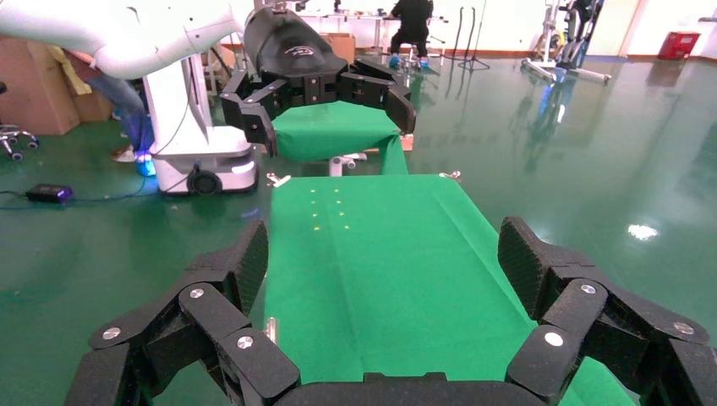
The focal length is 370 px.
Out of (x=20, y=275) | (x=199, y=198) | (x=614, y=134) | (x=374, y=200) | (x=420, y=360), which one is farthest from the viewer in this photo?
(x=614, y=134)

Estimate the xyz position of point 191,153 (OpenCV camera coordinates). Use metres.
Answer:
(-0.924, -0.293, 2.004)

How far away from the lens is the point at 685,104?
3.691 m

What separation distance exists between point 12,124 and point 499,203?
353.7cm

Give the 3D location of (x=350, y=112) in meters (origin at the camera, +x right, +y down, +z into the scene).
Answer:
(-0.049, -0.443, 1.734)

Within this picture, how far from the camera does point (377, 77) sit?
12.99 inches

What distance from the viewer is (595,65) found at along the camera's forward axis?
5069 mm

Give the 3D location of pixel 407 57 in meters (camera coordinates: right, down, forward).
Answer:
(0.620, -1.981, 4.857)

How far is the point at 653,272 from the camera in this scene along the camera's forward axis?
1730 millimetres

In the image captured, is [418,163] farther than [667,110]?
No

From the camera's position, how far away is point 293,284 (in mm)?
770

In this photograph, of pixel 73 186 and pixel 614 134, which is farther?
pixel 614 134

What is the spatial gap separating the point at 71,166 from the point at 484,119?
3.248m

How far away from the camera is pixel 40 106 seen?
2706mm

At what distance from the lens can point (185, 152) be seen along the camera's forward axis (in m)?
1.998

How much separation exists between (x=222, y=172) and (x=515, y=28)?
191.39 inches

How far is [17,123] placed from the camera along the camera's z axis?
2744 mm

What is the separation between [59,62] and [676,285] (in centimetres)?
417.5

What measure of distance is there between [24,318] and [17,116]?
7.029 ft

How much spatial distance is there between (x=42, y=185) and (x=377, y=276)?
2308 mm

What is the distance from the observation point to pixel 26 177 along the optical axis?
2324 mm

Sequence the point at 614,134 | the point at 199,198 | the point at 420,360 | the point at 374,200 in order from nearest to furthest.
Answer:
the point at 420,360, the point at 374,200, the point at 199,198, the point at 614,134

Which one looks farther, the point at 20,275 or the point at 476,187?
the point at 476,187
